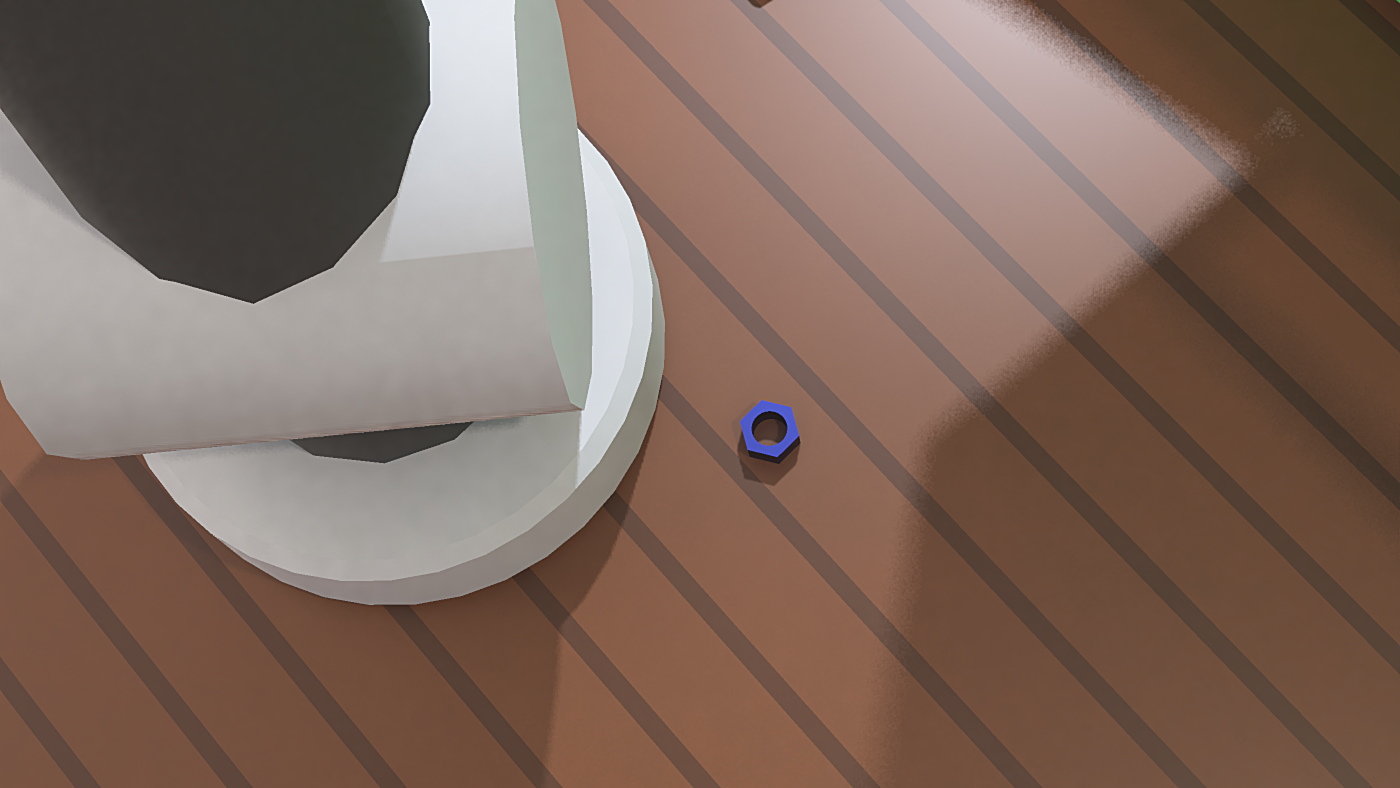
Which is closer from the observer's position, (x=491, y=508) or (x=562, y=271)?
(x=562, y=271)

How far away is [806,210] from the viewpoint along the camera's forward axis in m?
0.582

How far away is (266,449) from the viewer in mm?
540

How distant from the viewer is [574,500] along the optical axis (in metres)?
0.539

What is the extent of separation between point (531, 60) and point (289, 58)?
0.274 ft

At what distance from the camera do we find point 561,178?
48.5 centimetres

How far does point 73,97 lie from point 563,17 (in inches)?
9.66

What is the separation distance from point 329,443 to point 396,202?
0.107 m

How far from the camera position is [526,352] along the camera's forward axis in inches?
17.55

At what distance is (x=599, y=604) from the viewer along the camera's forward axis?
0.557 m

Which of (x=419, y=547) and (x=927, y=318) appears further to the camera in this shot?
(x=927, y=318)

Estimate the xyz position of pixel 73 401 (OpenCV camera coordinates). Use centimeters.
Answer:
(-12.2, 0.1, 45.3)

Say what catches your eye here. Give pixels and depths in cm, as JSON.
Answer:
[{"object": "nut", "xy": [761, 415], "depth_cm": 56.2}]

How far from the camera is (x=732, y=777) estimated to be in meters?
0.542

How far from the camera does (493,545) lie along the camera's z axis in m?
0.531

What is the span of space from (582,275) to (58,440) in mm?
116

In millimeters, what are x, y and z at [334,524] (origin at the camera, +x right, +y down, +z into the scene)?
(-84, 30, 533)

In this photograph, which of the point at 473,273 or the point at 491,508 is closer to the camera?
the point at 473,273
